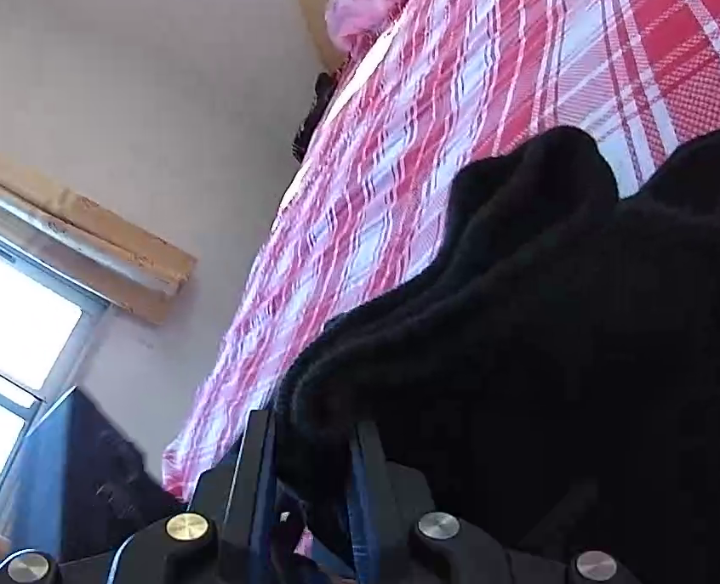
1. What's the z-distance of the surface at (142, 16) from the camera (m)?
The surface at (142, 16) sits about 2.078 m away.
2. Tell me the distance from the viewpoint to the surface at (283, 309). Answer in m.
That's 0.730 m.
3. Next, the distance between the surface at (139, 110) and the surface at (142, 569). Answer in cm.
About 241.9 cm.
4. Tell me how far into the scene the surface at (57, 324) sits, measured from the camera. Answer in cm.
It's 178.3 cm away.
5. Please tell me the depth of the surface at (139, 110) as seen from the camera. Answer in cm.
It's 211.4 cm away.
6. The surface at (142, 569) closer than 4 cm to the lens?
No
